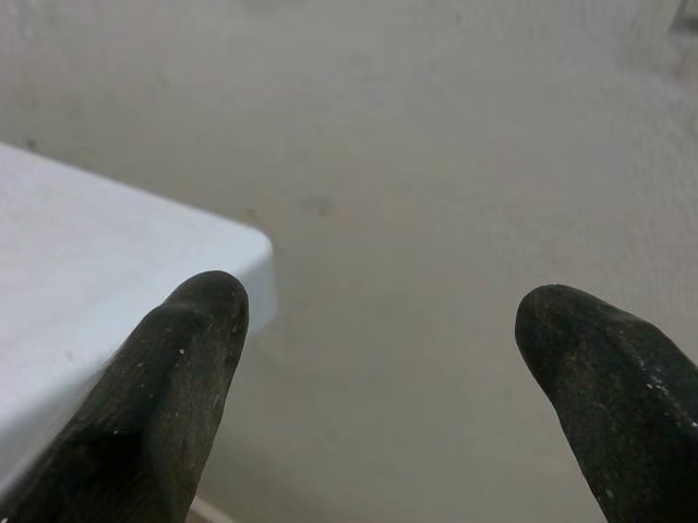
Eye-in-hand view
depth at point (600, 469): 7 centimeters
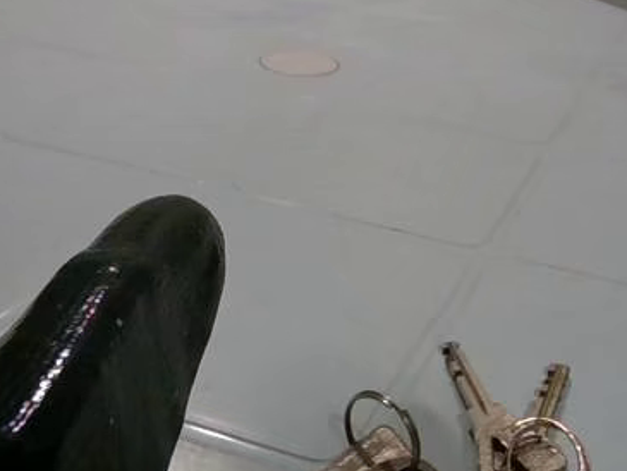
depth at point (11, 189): 29 centimeters
